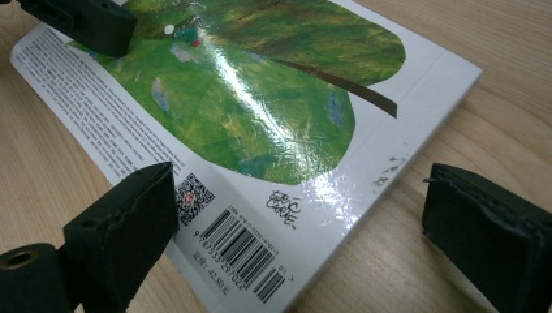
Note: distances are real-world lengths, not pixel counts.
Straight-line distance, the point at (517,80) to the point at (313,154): 4.0in.
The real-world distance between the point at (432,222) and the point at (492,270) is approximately 0.8in.
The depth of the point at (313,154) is 3.7in.
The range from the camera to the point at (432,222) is 3.3in.
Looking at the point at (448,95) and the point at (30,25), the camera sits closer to the point at (448,95).
